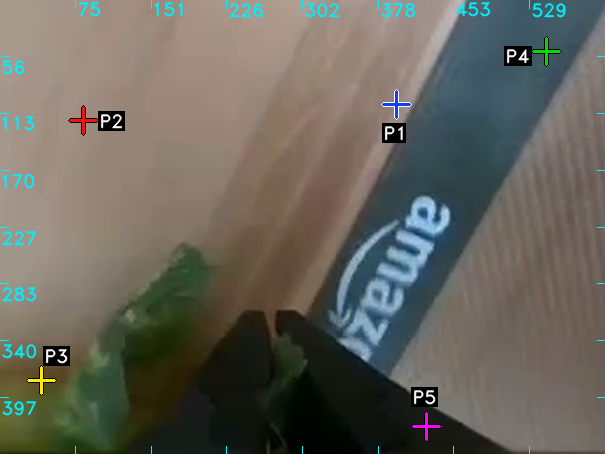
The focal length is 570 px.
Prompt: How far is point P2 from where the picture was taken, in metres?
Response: 0.108m.

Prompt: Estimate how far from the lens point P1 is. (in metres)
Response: 0.117m.

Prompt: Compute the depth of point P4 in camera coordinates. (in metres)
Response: 0.118m.

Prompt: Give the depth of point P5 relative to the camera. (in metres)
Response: 0.065m.

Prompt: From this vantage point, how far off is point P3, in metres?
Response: 0.121m.

